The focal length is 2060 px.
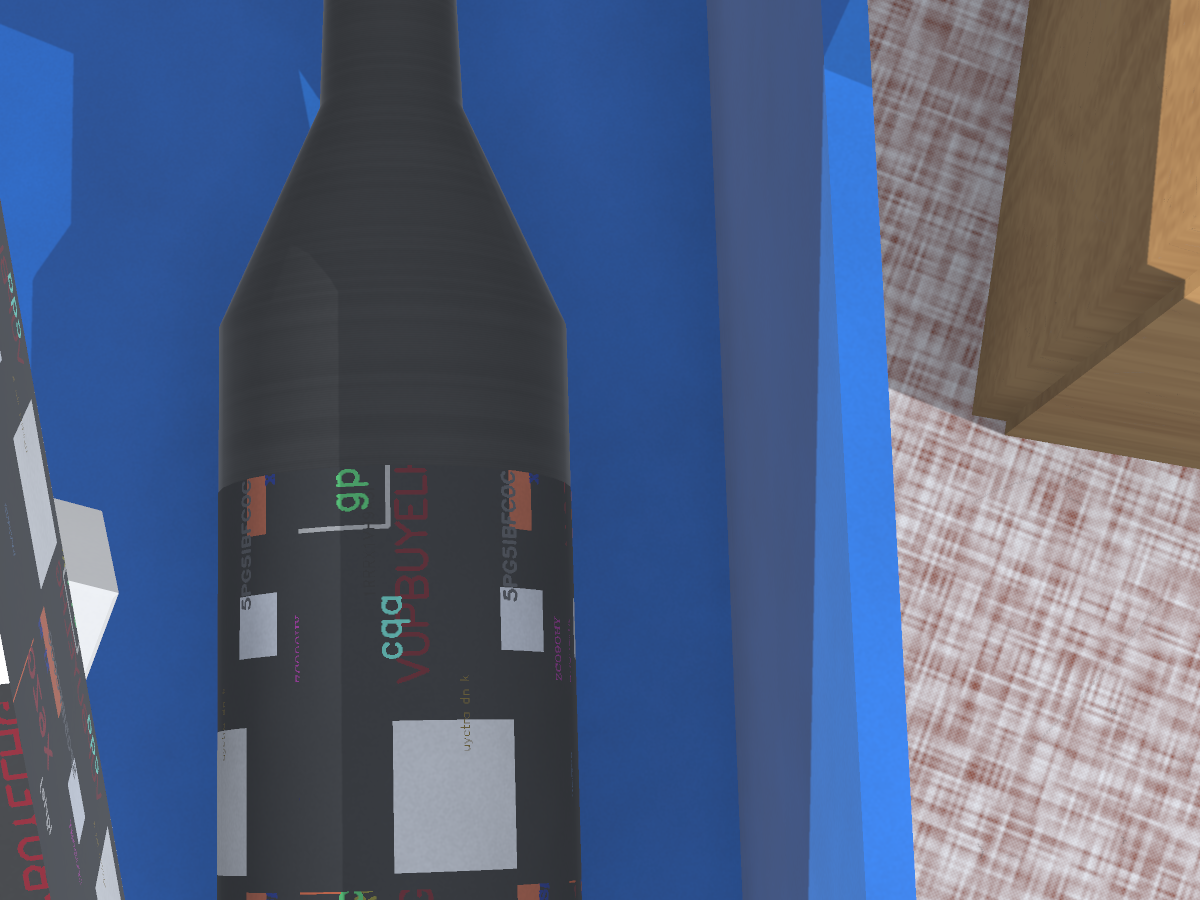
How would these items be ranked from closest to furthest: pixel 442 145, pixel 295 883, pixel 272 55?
pixel 295 883 < pixel 442 145 < pixel 272 55

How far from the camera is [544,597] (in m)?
0.423

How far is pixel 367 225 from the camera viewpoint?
1.395 ft

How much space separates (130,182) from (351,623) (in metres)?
0.149

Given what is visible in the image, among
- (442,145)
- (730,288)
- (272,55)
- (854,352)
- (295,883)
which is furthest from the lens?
(272,55)

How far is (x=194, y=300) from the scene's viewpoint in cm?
49.1

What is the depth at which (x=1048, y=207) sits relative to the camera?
45.2cm

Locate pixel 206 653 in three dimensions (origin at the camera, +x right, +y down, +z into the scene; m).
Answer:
(-0.091, 0.047, 0.477)

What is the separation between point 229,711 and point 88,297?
12.3cm

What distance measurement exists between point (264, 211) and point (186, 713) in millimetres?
121

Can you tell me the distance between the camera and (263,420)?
0.420m

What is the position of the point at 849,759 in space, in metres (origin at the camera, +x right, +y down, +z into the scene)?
(0.039, 0.048, 0.322)

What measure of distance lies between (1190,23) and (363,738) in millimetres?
202

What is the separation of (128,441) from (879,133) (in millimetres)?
197

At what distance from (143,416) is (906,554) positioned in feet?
0.603

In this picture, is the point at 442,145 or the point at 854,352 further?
the point at 442,145

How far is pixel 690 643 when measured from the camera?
1.583 ft

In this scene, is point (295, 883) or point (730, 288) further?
point (730, 288)

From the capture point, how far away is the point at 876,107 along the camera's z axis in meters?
0.511

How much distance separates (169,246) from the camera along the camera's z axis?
0.493 metres

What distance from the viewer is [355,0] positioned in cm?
45.2

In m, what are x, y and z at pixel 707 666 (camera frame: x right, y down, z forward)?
(0.025, 0.051, 0.482)
